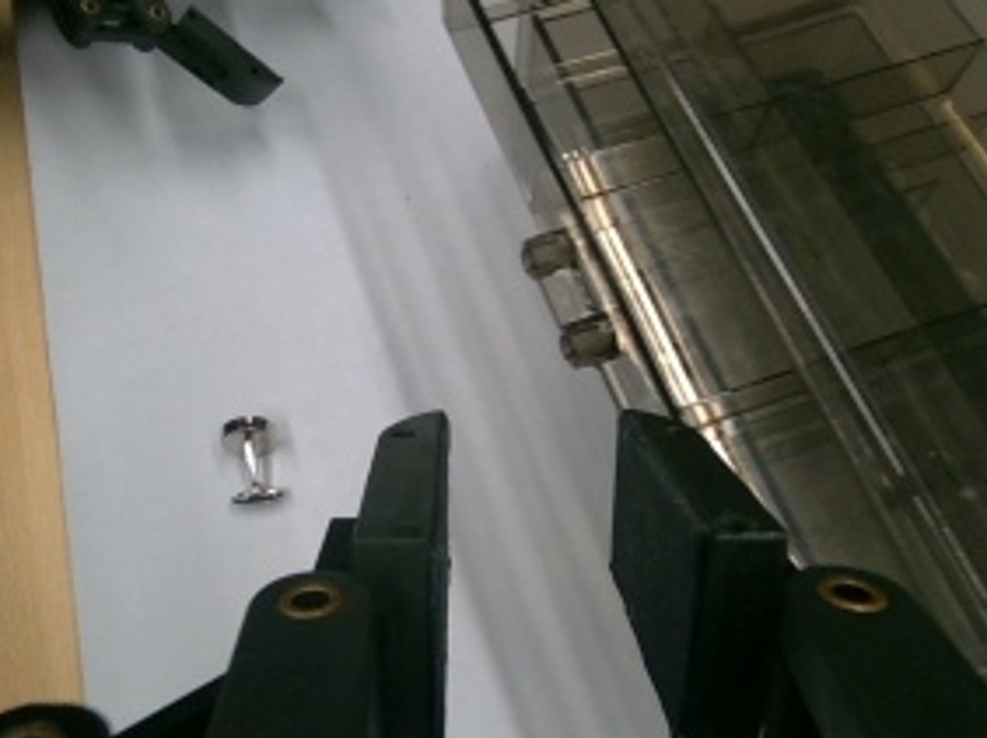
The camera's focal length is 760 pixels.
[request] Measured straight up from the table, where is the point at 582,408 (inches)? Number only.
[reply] 0.0
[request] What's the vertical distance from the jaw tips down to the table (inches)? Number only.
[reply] 5.5
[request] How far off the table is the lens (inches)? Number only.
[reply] 9.7
